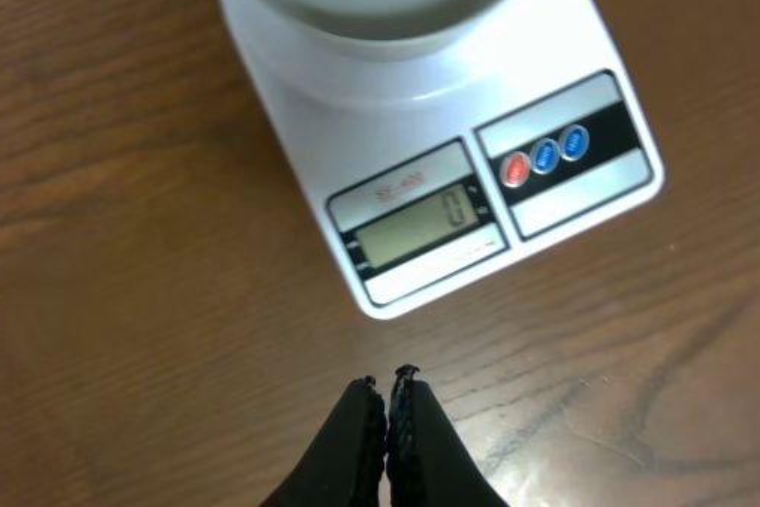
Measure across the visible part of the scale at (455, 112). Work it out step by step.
True span ≈ 15.1 cm
Edge pixels: (286, 152), (595, 11)
Span in the image = √((595 - 286)² + (152 - 11)²) = 340 px
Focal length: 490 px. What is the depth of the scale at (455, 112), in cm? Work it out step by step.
Distance = focal length × true span / span in the image = 490 × 15.1 / 340 = 21.8 cm
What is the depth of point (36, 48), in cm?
24.2
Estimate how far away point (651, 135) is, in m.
0.235
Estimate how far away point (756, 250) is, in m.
0.232
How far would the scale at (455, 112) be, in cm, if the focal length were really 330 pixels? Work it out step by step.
Distance = focal length × true span / span in the image = 330 × 15.1 / 340 = 14.7 cm
